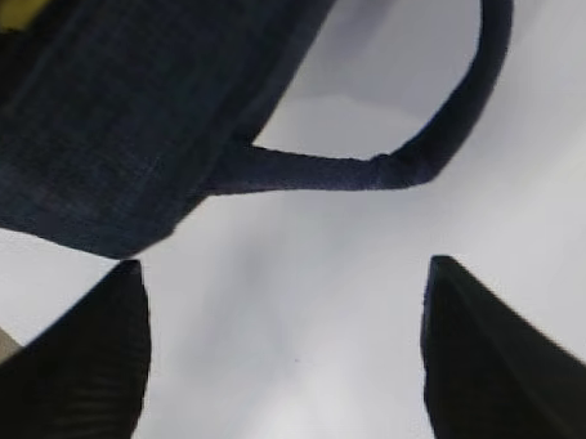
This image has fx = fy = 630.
[request] From where this photo was taken, how far away is point x=317, y=272?
[reply] Somewhere near 32.1 centimetres.
[request] Please verify whether the lens is less than 12 centimetres from point x=457, y=215. Return a boolean.
[reply] false
[request] Compare point x=200, y=340 with point x=493, y=139: which one is closer to the camera?
[reply] Point x=493, y=139 sits closer.
[request] Quick sanity check: point x=421, y=213 more than 10 centimetres out from the camera? Return a boolean.
[reply] true
